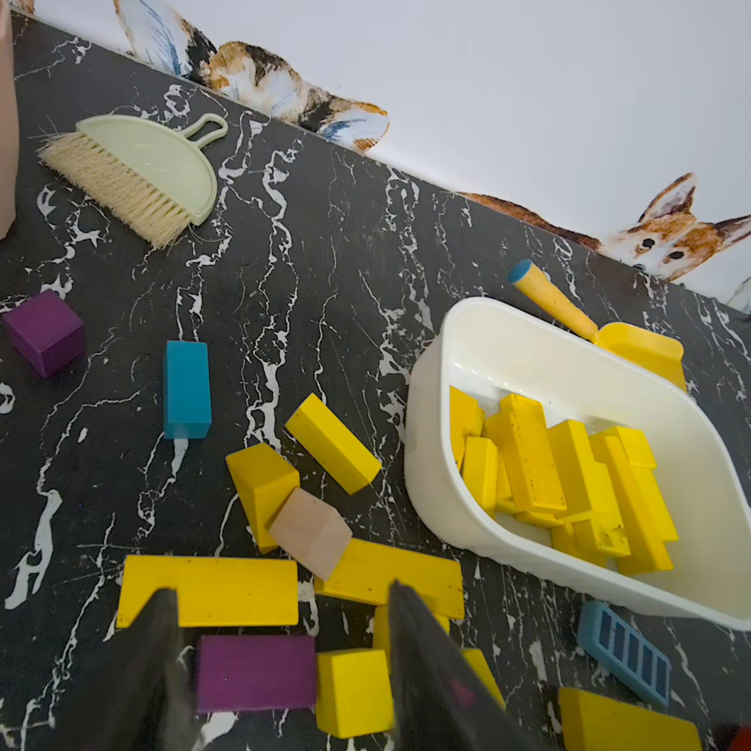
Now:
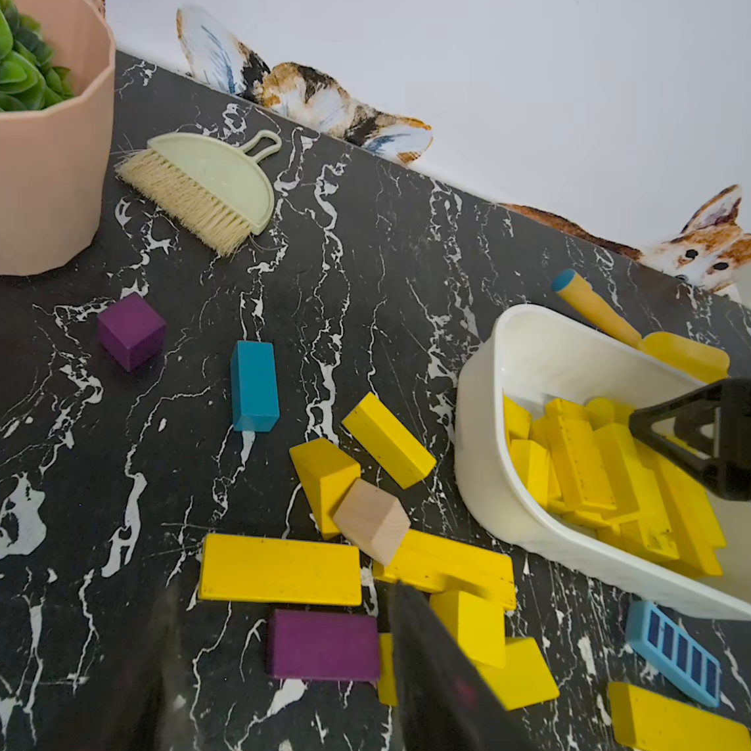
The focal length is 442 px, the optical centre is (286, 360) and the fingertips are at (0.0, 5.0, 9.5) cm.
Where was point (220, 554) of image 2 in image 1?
[142, 577]
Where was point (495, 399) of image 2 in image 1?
[442, 396]
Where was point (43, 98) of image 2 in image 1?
out of view
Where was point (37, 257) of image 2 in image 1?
out of view
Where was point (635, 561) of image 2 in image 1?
[581, 565]
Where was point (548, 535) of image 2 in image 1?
[494, 540]
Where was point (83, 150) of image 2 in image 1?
out of view
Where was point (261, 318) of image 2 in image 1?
[200, 316]
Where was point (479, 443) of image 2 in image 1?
[428, 443]
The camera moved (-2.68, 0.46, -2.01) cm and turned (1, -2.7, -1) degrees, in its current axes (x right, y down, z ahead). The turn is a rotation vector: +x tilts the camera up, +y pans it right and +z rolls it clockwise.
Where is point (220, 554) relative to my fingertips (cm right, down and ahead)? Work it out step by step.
Match in image 1: (142, 577)
Lens distortion: small
With the camera's turn undone = (142, 577) rotated by (-1, 2.7, 1) degrees = (160, 581)
Shift in x = 160 − 220 = -60 px
Pixels from centre = 160 − 286 = -126 px
Depth = (focal length × move right − pixels from centre × move ahead) / shift = (442 × (-2.68) − (-126) × (-2.01)) / (-60) = (-1184.56 − 253.26) / (-60) = -1437.82 / (-60) = 24.0 cm
Right of the camera ≈ -3.5 cm
Down from the camera ≈ 9.9 cm
Offset = (right, down, depth) − fingertips = (-3.5, 9.9, 24.0) − (0.0, 5.0, 9.5) = (-3.5, 4.9, 14.5) cm
Is that point where the fingertips would close? no
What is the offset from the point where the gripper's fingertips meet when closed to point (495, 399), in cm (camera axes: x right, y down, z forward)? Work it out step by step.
Match in image 1: (442, 396)
Lens distortion: small
With the camera's turn undone = (442, 396) rotated by (-1, 2.7, 1) degrees = (465, 407)
Shift in x = 465 − 495 = -30 px
Pixels from centre = 465 − 286 = 179 px
Depth = (focal length × move right − pixels from centre × move ahead) / shift = (442 × (-2.68) − 179 × (-2.01)) / (-30) = (-1184.56 − (-359.79)) / (-30) = -824.77 / (-30) = 27.5 cm
Right of the camera ≈ 13.0 cm
Down from the camera ≈ 2.2 cm
Offset = (right, down, depth) − fingertips = (13.0, 2.2, 27.5) − (0.0, 5.0, 9.5) = (13.0, -2.8, 18.0) cm
Is that point where the fingertips would close? no
